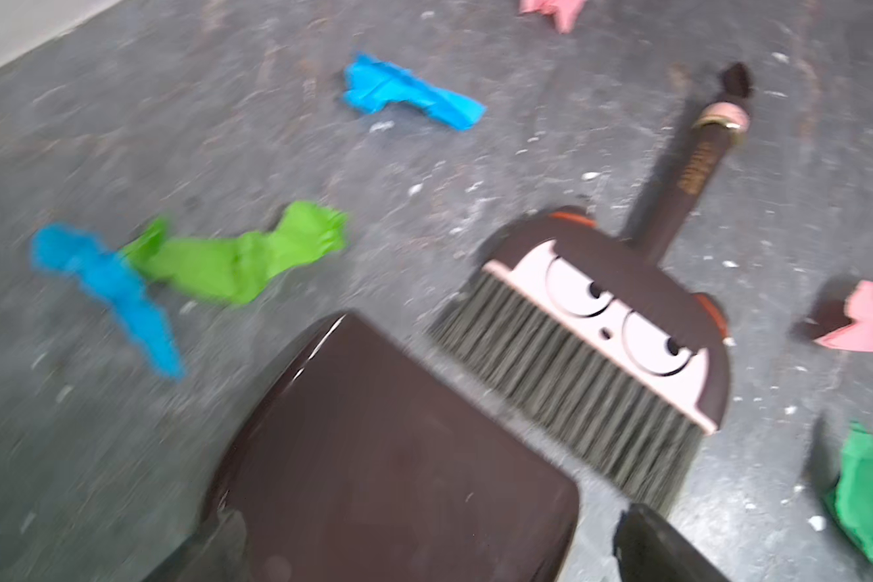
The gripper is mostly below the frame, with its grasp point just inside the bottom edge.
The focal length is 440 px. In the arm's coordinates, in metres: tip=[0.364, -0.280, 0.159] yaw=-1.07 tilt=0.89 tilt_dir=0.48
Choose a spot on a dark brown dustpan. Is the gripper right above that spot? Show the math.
Dark brown dustpan: at (413, 519)
Going straight down, the gripper lands at: (419, 517)
Gap right in the picture ≈ -0.004 m
Gap up in the picture ≈ 0.000 m
Picture right, in the arm's axes = (cos(yaw), sin(yaw)) = (cos(-1.07), sin(-1.07)) = (0.480, -0.877)
Picture up, in the arm's axes = (-sin(yaw), cos(yaw)) = (0.877, 0.480)
Move = gap right · picture right + gap up · picture up = -0.004 · (0.480, -0.877) + 0.000 · (0.877, 0.480) = (-0.002, 0.004) m
Goal = tip + move = (0.364, -0.280) + (-0.002, 0.004) = (0.362, -0.276) m
Distance to move = √((-0.002)² + 0.004²) = 0.004 m
Lined up (within 0.02 m)? 0.004 < 0.02, so yes
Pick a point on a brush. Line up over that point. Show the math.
Brush: at (570, 325)
Going straight down, the gripper lands at: (419, 517)
Gap right in the picture ≈ 0.087 m
Gap up in the picture ≈ 0.095 m
Picture right, in the arm's axes = (cos(yaw), sin(yaw)) = (cos(-1.07), sin(-1.07)) = (0.480, -0.877)
Picture up, in the arm's axes = (-sin(yaw), cos(yaw)) = (0.877, 0.480)
Move = gap right · picture right + gap up · picture up = 0.087 · (0.480, -0.877) + 0.095 · (0.877, 0.480) = (0.125, -0.031) m
Goal = tip + move = (0.364, -0.280) + (0.125, -0.031) = (0.489, -0.311) m
Distance to move = √(0.125² + (-0.031)²) = 0.129 m
Lined up already (within 0.02 m)? 0.129 ≥ 0.02, so no
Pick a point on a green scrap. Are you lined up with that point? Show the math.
Green scrap: at (224, 270)
Going straight down, the gripper lands at: (419, 517)
Gap right in the picture ≈ -0.114 m
Gap up in the picture ≈ 0.121 m
Picture right, in the arm's axes = (cos(yaw), sin(yaw)) = (cos(-1.07), sin(-1.07)) = (0.480, -0.877)
Picture up, in the arm's axes = (-sin(yaw), cos(yaw)) = (0.877, 0.480)
Move = gap right · picture right + gap up · picture up = -0.114 · (0.480, -0.877) + 0.121 · (0.877, 0.480) = (0.051, 0.158) m
Goal = tip + move = (0.364, -0.280) + (0.051, 0.158) = (0.415, -0.122) m
Distance to move = √(0.051² + 0.158²) = 0.166 m
Lined up (within 0.02 m)? 0.166 ≥ 0.02, so no
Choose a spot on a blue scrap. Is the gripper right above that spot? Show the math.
Blue scrap: at (377, 81)
Going straight down, the gripper lands at: (419, 517)
Gap right in the picture ≈ -0.031 m
Gap up in the picture ≈ 0.250 m
Picture right, in the arm's axes = (cos(yaw), sin(yaw)) = (cos(-1.07), sin(-1.07)) = (0.480, -0.877)
Picture up, in the arm's axes = (-sin(yaw), cos(yaw)) = (0.877, 0.480)
Move = gap right · picture right + gap up · picture up = -0.031 · (0.480, -0.877) + 0.250 · (0.877, 0.480) = (0.204, 0.147) m
Goal = tip + move = (0.364, -0.280) + (0.204, 0.147) = (0.568, -0.133) m
Distance to move = √(0.204² + 0.147²) = 0.251 m
Lined up (within 0.02 m)? 0.251 ≥ 0.02, so no
